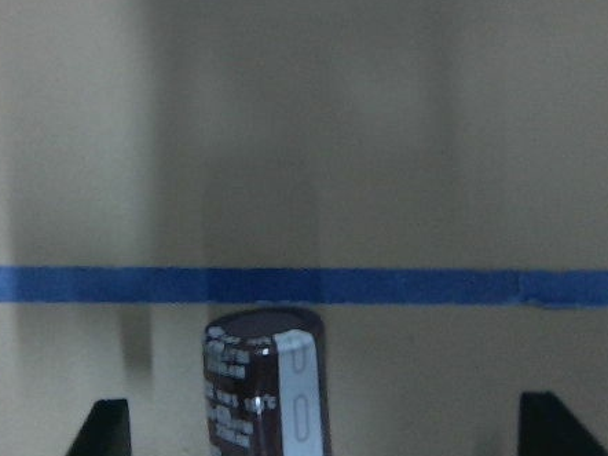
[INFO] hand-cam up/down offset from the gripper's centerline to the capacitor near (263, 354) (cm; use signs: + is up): +2.1
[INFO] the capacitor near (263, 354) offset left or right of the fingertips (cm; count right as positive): -1.4
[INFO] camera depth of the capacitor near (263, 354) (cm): 14.1
